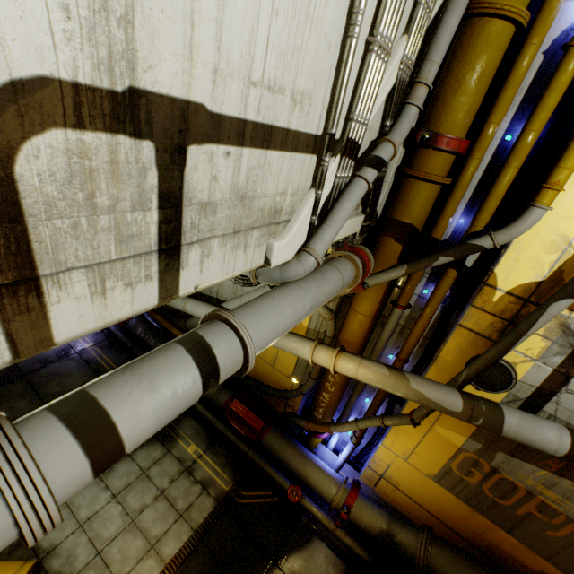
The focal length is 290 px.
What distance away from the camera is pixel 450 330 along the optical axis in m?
6.06

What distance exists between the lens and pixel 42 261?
1.43 m

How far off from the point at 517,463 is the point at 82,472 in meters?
7.62

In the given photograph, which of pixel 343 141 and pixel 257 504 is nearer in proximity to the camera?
pixel 343 141

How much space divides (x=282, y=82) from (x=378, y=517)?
9010 mm

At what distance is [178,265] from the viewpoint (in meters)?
2.16

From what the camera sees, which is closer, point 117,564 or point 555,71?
point 555,71

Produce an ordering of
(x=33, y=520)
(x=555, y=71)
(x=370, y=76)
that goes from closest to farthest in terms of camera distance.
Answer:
(x=33, y=520), (x=370, y=76), (x=555, y=71)

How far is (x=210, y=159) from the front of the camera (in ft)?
6.46

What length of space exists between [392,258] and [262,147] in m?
4.15

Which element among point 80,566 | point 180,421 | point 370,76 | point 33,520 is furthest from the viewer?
point 180,421

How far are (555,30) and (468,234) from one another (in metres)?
2.99

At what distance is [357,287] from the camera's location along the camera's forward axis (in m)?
4.73

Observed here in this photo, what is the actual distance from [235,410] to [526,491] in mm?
7169

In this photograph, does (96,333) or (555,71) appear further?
(96,333)

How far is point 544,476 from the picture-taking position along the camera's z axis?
18.3 feet

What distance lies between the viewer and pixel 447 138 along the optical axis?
457 centimetres

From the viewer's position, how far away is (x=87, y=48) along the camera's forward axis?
121 cm

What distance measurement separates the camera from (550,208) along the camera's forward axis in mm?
4102

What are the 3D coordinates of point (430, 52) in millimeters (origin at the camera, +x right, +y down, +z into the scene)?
(1862, -3053, 3736)

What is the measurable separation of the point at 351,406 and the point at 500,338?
4.20m

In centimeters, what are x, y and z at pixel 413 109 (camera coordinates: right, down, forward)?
(171, -240, 390)

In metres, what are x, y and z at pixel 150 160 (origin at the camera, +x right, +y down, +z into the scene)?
(-0.78, -0.72, 1.64)
